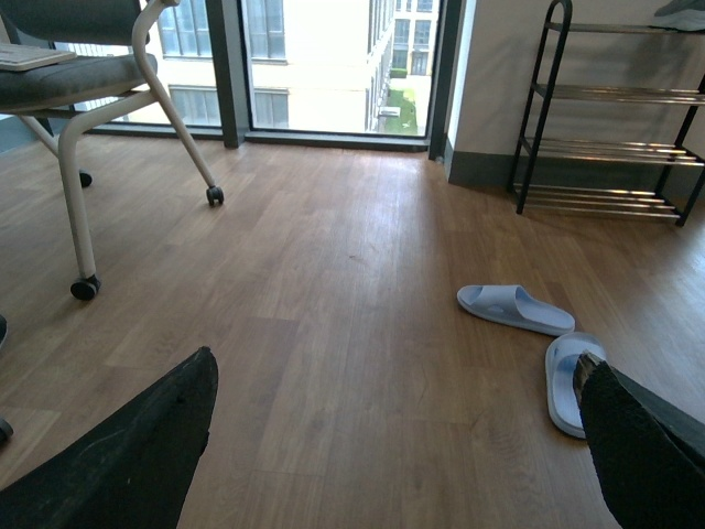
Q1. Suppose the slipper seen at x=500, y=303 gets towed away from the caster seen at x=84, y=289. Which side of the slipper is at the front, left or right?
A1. right

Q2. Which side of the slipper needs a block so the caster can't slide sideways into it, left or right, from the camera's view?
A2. left

